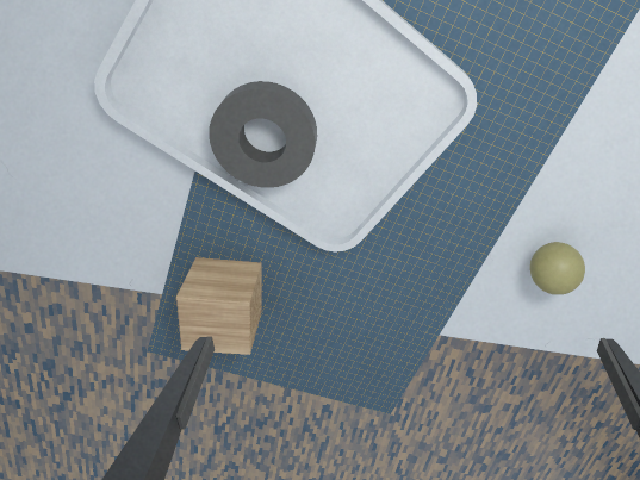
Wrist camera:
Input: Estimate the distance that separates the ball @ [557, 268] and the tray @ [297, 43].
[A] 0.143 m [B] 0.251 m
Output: B
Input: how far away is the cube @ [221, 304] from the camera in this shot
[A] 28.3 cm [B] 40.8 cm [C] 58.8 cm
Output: B
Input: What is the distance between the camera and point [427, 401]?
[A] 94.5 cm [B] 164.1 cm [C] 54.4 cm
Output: B
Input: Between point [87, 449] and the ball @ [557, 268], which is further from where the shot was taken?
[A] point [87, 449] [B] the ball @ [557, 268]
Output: A
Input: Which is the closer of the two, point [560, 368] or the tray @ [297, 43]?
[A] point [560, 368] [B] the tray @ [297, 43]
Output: B
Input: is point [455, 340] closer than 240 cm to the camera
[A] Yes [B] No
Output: A
